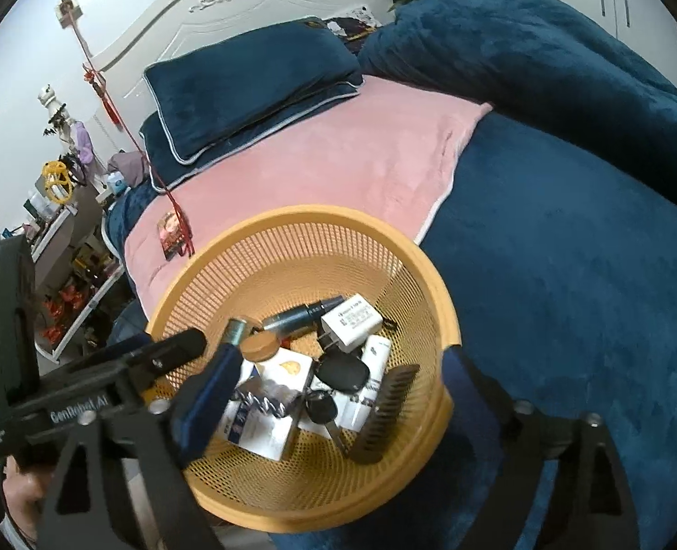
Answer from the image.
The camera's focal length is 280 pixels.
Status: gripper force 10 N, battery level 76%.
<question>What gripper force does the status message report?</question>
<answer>10 N</answer>
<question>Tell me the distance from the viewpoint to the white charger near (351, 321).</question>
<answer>Approx. 238 millimetres</answer>
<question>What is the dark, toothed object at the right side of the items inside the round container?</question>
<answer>It is a comb.</answer>
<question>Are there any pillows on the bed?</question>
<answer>Yes, there are pillows on the bed.</answer>
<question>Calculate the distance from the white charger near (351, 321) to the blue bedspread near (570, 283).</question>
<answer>Approx. 242 millimetres</answer>
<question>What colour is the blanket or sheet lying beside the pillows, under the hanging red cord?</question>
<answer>Pink</answer>
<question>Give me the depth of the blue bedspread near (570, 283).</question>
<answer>Approx. 228 millimetres</answer>
